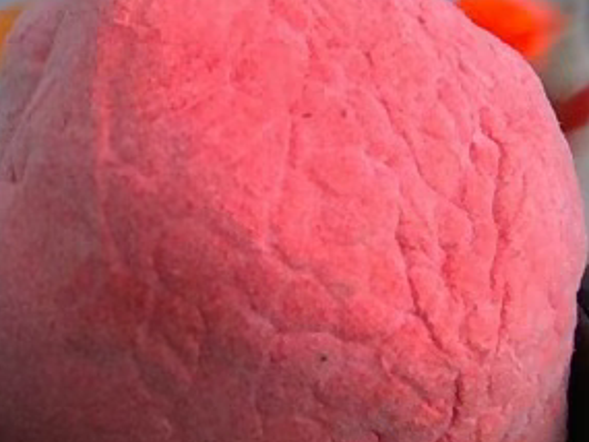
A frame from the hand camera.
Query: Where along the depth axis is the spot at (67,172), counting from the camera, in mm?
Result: 61 mm
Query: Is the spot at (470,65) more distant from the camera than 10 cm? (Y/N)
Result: N
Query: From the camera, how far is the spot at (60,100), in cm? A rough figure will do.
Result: 6 cm
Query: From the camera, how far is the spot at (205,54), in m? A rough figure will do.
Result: 0.06 m
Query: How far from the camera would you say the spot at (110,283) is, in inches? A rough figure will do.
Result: 2 in
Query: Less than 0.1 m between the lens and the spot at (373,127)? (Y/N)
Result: Y
